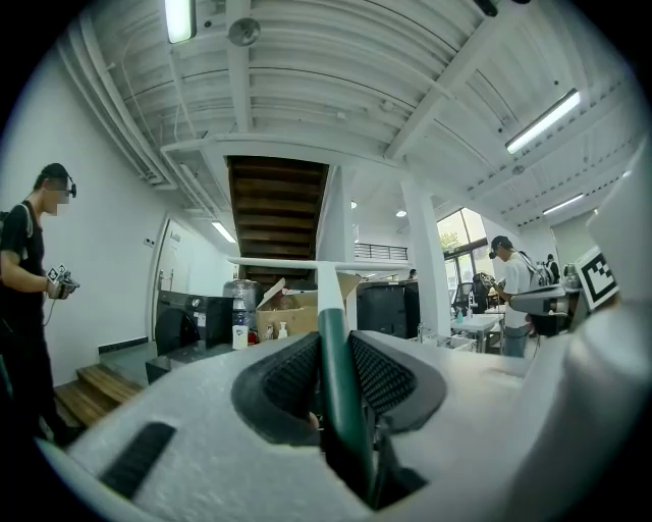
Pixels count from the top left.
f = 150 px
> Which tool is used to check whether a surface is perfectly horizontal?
A spirit level
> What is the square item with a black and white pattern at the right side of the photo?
A printed fiducial marker
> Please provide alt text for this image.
A fisheye view from a gripper shows a green and white object between its dark jaws in a white industrial-style room with people in the background.
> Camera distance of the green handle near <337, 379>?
0.08 m
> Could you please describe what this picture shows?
The picture shows a wide-angle view of a bright room with white walls and a beamed ceiling, where dark gripper jaws surround a green and white object in the foreground and people stand to the left and right.
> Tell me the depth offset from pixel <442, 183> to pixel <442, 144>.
-0.48 m
